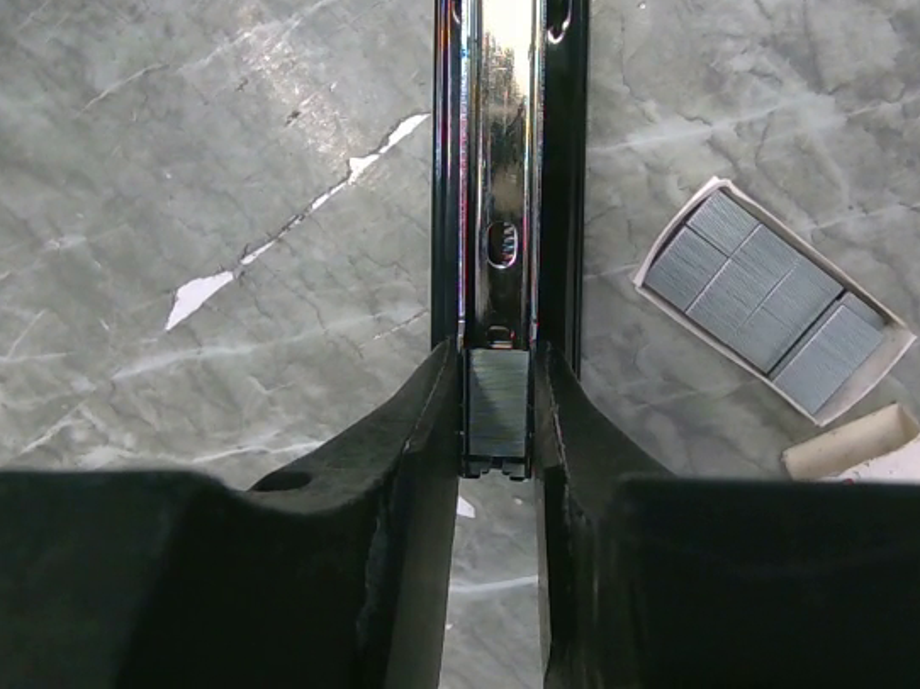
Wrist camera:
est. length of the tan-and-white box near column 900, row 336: 5.8 centimeters.
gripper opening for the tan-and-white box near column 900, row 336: 3.3 centimeters.
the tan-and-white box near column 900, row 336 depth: 14.7 centimeters.
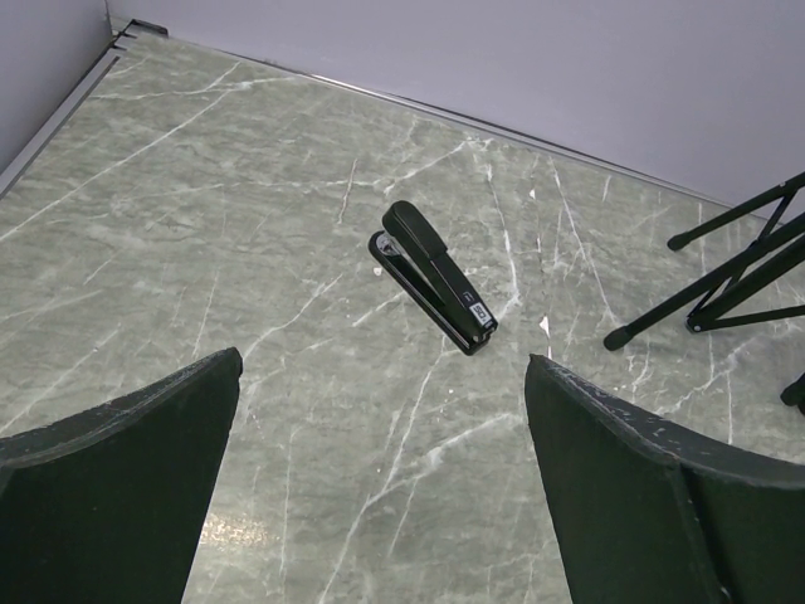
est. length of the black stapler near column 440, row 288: 14.4 centimeters.
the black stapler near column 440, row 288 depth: 44.1 centimeters.
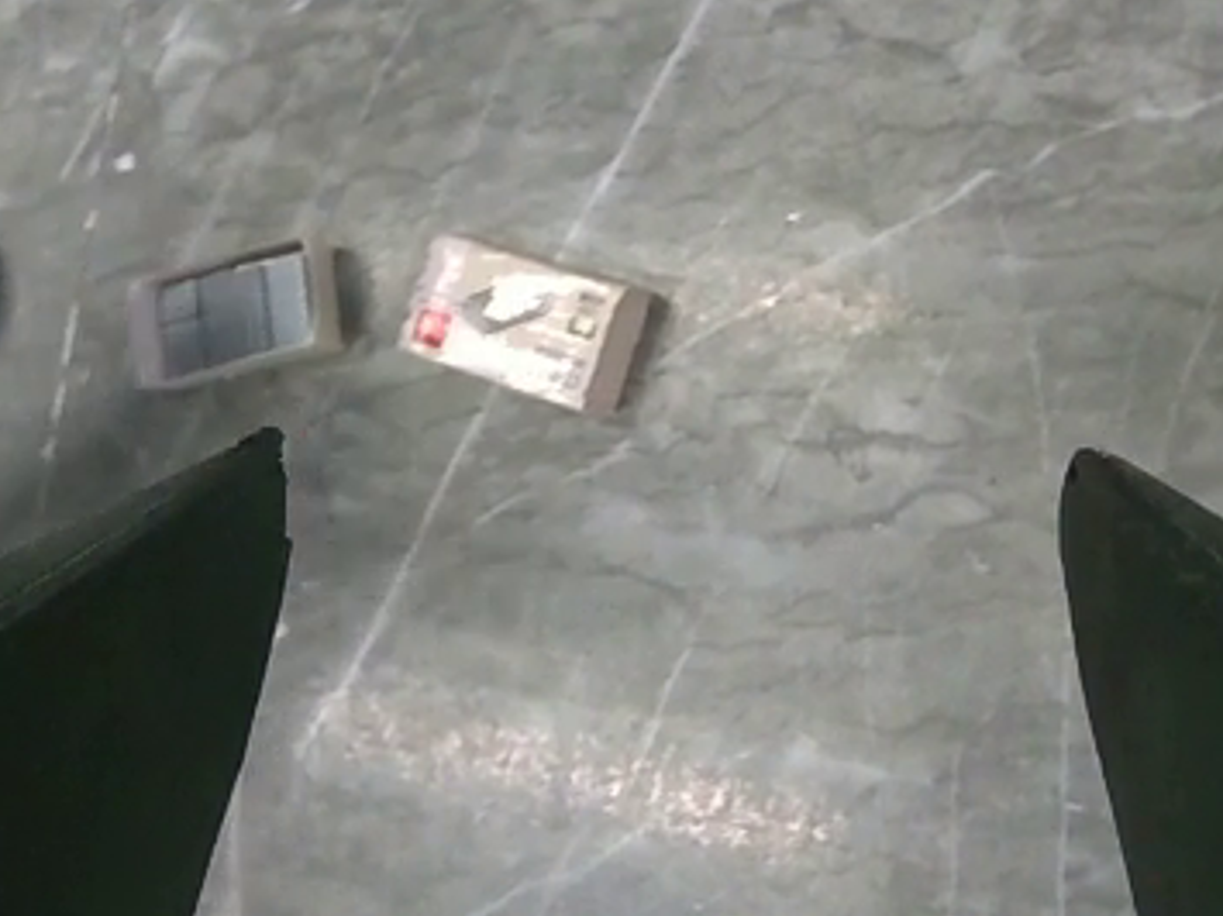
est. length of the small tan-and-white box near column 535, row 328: 5.7 centimeters.
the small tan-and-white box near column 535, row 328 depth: 32.0 centimeters.
